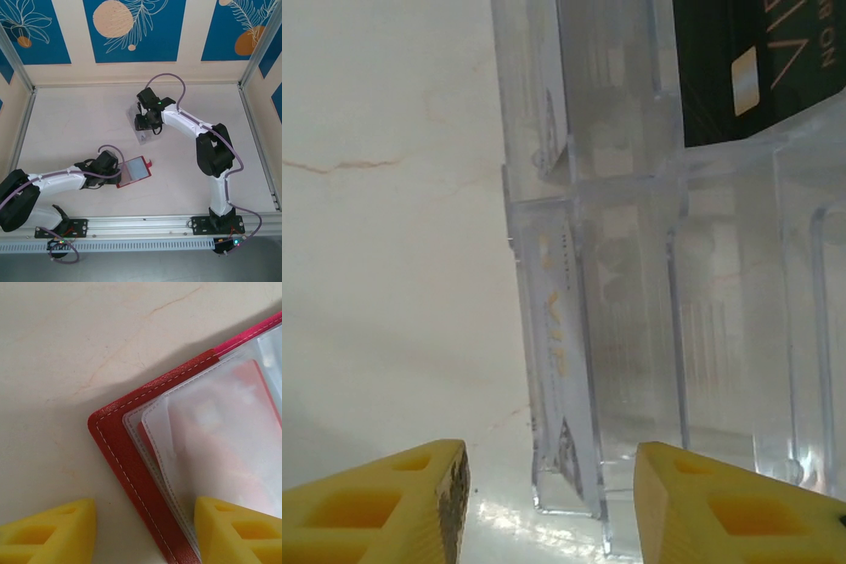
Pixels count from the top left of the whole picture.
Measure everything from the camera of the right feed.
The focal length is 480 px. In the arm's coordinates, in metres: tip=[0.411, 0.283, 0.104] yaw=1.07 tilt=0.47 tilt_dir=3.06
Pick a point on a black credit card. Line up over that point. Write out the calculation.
Black credit card: pixel (760, 61)
Going straight down, the gripper lands at: (595, 374)
Error right in the picture ≈ 0.038 m
Error up in the picture ≈ 0.078 m
Picture right, in the arm's axes = (cos(yaw), sin(yaw)) = (cos(1.07), sin(1.07)) = (0.480, 0.877)
Picture up, in the arm's axes = (-sin(yaw), cos(yaw)) = (-0.877, 0.480)
Move = error right · picture right + error up · picture up = 0.038 · (0.480, 0.877) + 0.078 · (-0.877, 0.480) = (-0.050, 0.071) m
Target = tip + move = (0.411, 0.283) + (-0.050, 0.071) = (0.361, 0.354) m
Distance to move = √((-0.050)² + 0.071²) = 0.087 m
Lined up already (within 0.02 m)? 0.087 ≥ 0.02, so no
